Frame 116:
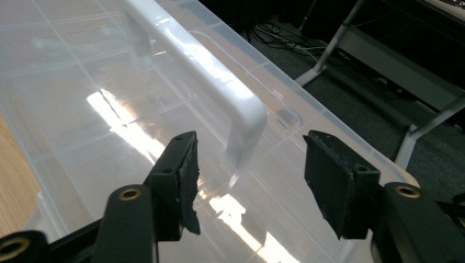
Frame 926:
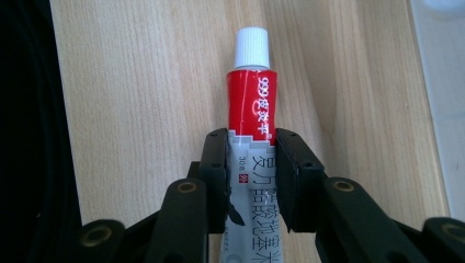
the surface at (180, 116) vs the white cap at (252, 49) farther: The surface at (180, 116)
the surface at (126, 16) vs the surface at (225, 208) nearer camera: The surface at (225, 208)
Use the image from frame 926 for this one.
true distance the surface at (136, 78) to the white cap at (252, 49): 6 centimeters
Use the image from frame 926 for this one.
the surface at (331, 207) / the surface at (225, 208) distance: 3 centimeters
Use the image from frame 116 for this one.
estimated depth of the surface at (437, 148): 156 centimeters
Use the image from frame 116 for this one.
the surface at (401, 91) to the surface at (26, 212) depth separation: 155 centimeters
